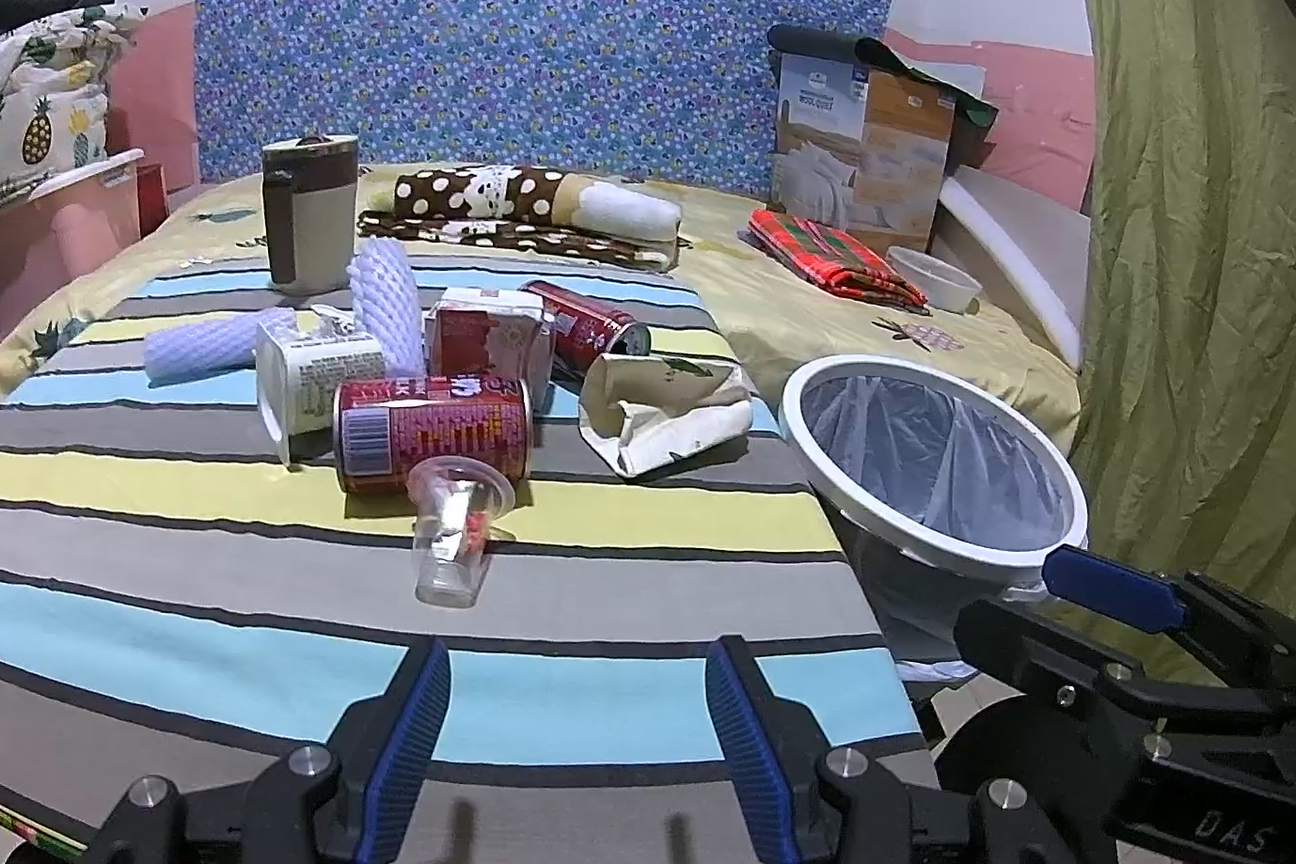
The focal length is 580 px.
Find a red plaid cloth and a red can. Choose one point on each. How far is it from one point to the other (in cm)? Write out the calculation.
Red plaid cloth: at (826, 257), depth ≈ 91.5 cm
Red can: at (397, 422), depth ≈ 23.2 cm
Gap across the image ≈ 66.7 cm
Depth gap = 91.5 − 23.2 = 68.3 cm
Total distance = √(gap across the image² + depth gap²) = √(66.7² + 68.3²) = 95.5 cm
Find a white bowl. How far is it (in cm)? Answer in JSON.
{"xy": [946, 286], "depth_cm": 98.9}
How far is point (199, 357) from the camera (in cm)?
31.7
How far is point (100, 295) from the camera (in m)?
0.574
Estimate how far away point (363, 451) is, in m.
0.230
